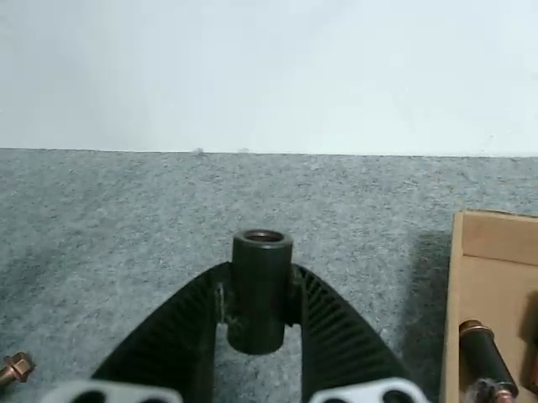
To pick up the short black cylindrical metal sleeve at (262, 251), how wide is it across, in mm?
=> 18 millimetres.
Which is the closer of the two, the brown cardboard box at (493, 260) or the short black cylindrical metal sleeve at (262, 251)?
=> The short black cylindrical metal sleeve.
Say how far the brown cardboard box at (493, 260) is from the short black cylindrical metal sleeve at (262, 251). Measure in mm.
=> 231 millimetres.
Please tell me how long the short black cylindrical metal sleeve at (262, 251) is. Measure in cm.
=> 4.1 centimetres.
